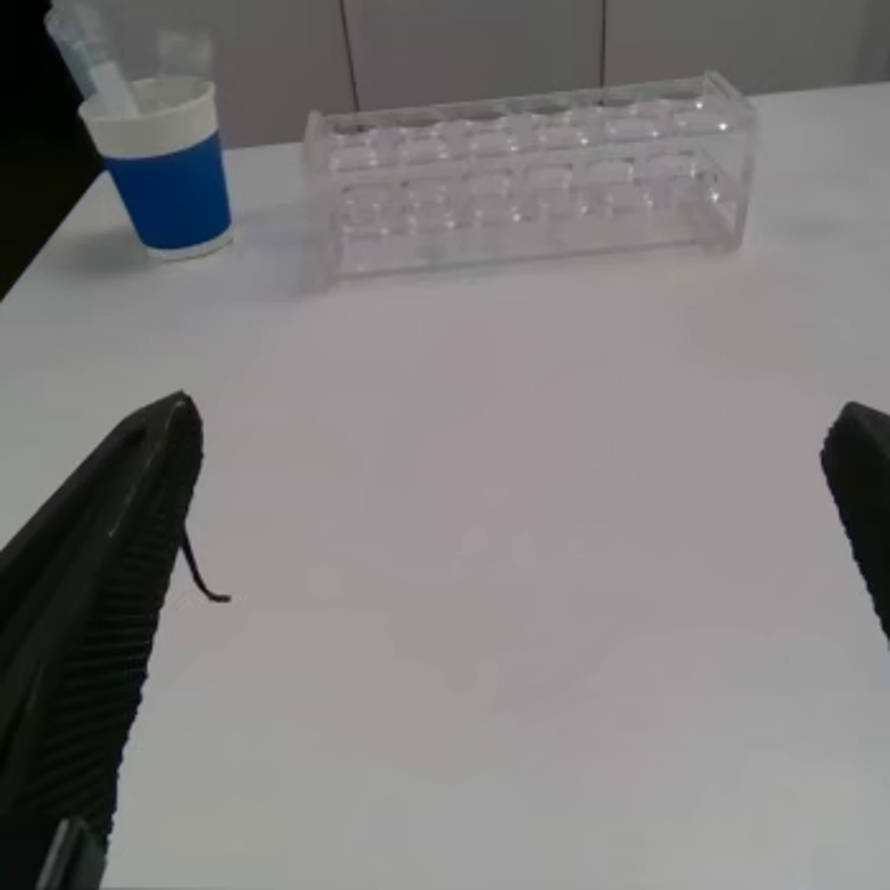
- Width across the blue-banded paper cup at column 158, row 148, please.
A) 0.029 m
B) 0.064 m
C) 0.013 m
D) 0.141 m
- B)
